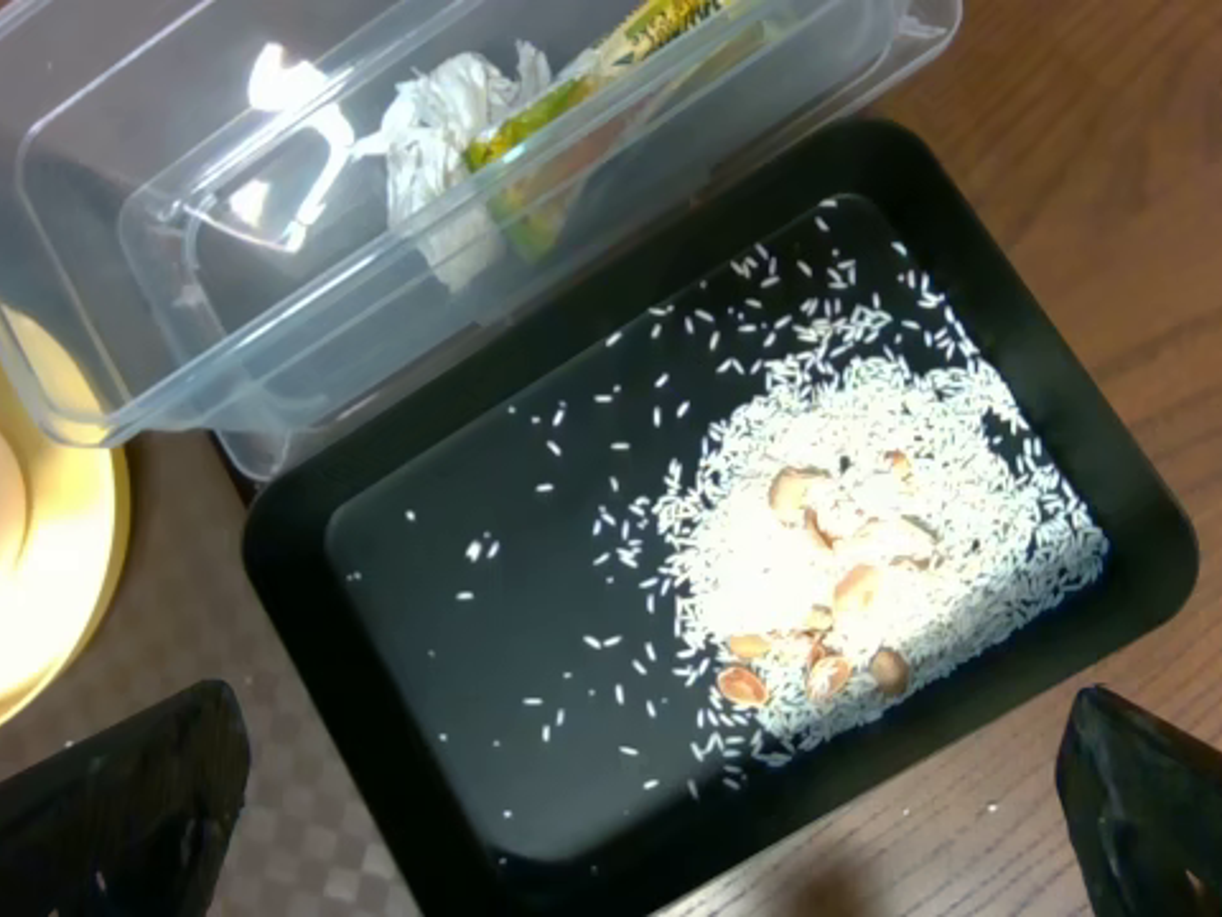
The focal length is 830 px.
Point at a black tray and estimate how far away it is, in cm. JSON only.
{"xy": [421, 663], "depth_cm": 31.3}
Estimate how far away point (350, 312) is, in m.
0.251
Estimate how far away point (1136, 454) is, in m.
0.262
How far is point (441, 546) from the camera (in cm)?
31.6
